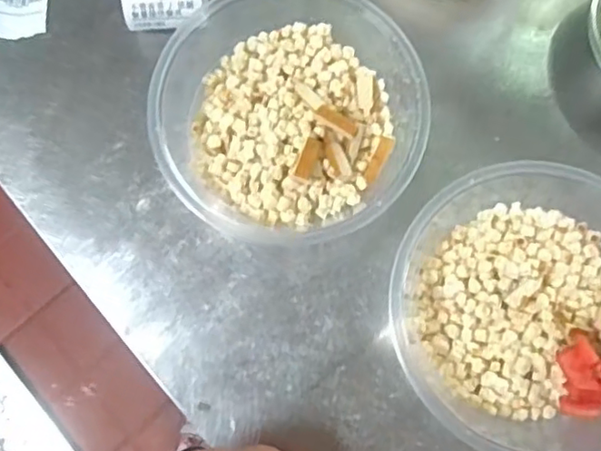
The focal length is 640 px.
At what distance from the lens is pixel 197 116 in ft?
1.40

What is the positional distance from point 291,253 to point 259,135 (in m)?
0.09

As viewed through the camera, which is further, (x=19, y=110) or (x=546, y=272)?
(x=19, y=110)

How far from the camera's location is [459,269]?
41.1cm

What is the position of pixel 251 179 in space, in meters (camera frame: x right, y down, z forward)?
(-0.032, -0.030, 0.407)

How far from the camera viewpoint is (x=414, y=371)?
0.40m

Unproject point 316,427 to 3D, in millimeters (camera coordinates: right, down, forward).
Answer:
(10, 132, 424)

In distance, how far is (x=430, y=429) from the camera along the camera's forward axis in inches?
16.80

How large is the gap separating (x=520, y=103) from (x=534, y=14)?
0.08m

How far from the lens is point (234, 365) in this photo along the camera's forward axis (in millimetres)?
433

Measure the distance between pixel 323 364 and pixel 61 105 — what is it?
265mm

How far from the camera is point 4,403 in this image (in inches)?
45.83

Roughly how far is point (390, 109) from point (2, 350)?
3.338 feet

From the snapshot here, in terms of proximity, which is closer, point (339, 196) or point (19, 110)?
point (339, 196)

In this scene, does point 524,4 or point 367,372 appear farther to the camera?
point 524,4

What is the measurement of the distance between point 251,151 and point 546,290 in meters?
0.20

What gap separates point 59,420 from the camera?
3.781 ft

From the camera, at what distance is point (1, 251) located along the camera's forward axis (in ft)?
3.91

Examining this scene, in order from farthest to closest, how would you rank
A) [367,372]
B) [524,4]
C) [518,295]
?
1. [524,4]
2. [367,372]
3. [518,295]

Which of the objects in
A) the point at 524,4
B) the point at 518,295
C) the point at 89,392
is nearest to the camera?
the point at 518,295

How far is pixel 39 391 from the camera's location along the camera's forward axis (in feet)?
3.82

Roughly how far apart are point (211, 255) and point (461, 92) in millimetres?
218

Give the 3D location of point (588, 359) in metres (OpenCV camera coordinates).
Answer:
(0.166, 0.077, 0.380)
